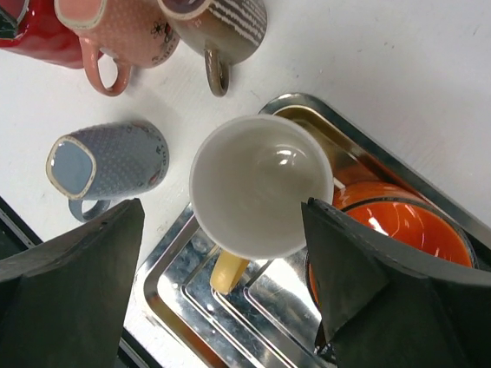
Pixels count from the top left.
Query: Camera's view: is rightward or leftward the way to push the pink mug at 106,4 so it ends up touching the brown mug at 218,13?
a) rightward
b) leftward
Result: a) rightward
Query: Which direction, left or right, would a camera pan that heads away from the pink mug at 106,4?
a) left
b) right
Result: b) right
